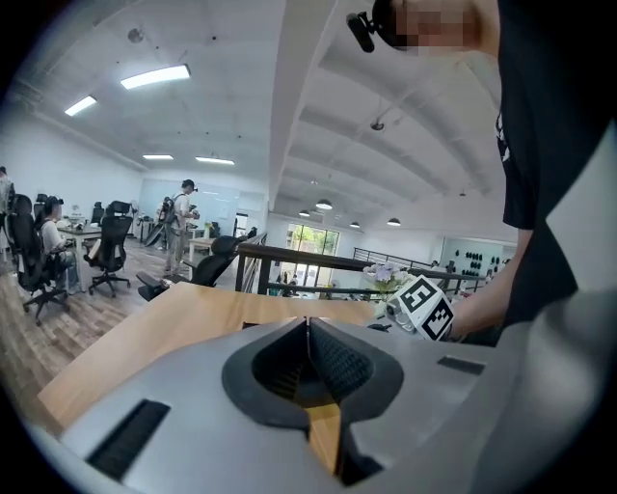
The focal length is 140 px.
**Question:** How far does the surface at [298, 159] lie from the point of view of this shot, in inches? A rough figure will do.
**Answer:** 168

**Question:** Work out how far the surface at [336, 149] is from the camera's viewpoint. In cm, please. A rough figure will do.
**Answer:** 357

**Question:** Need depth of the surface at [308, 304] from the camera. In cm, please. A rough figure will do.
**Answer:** 78

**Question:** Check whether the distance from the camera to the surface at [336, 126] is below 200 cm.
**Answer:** nope

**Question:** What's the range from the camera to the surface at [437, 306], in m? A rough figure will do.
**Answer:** 0.15

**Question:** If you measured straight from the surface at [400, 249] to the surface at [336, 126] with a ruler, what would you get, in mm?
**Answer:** 5226

